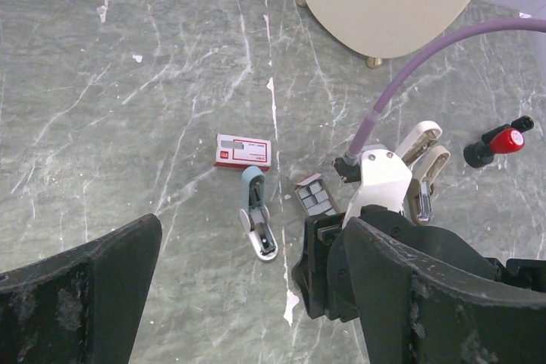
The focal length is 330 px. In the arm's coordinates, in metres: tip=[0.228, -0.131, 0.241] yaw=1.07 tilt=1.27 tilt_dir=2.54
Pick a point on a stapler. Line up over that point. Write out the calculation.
Stapler: pixel (252, 212)
Where the gripper would land: (191, 271)
Error right in the image ≈ 0.062 m
Error up in the image ≈ 0.067 m
Image right, in the arm's axes = (cos(yaw), sin(yaw)) = (cos(1.07), sin(1.07)) = (0.480, 0.877)
Image up, in the arm's axes = (-sin(yaw), cos(yaw)) = (-0.877, 0.480)
Move = error right × image right + error up × image up = 0.062 × (0.480, 0.877) + 0.067 × (-0.877, 0.480) = (-0.029, 0.087) m
New position = tip + move = (0.228, -0.131) + (-0.029, 0.087) = (0.199, -0.044) m
Length of the move = √((-0.029)² + 0.087²) = 0.092 m
Lined up before moving (within 0.02 m)? 0.092 ≥ 0.02, so no
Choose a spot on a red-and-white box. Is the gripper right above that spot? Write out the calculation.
Red-and-white box: pixel (242, 152)
Where the gripper would land: (191, 271)
Error right in the image ≈ 0.047 m
Error up in the image ≈ 0.142 m
Image right, in the arm's axes = (cos(yaw), sin(yaw)) = (cos(1.07), sin(1.07)) = (0.480, 0.877)
Image up, in the arm's axes = (-sin(yaw), cos(yaw)) = (-0.877, 0.480)
Move = error right × image right + error up × image up = 0.047 × (0.480, 0.877) + 0.142 × (-0.877, 0.480) = (-0.102, 0.109) m
New position = tip + move = (0.228, -0.131) + (-0.102, 0.109) = (0.126, -0.022) m
Length of the move = √((-0.102)² + 0.109²) = 0.149 m
Lined up (within 0.02 m)? 0.149 ≥ 0.02, so no
